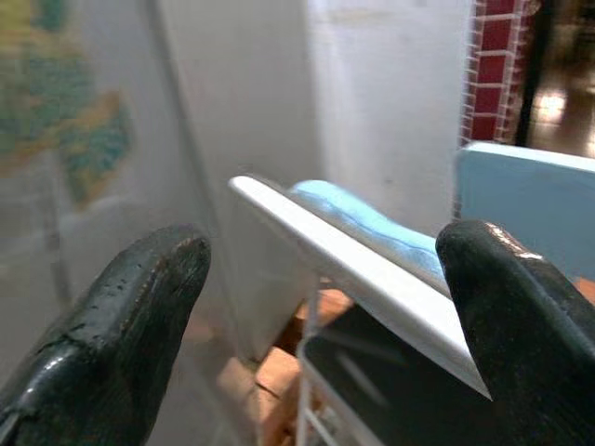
range to pixel x=165, y=310 - 2.8 in.
range to pixel x=508, y=426 - 2.7 in.
range to pixel x=508, y=299 - 2.8 in.
range to pixel x=521, y=261 - 2.9 in.
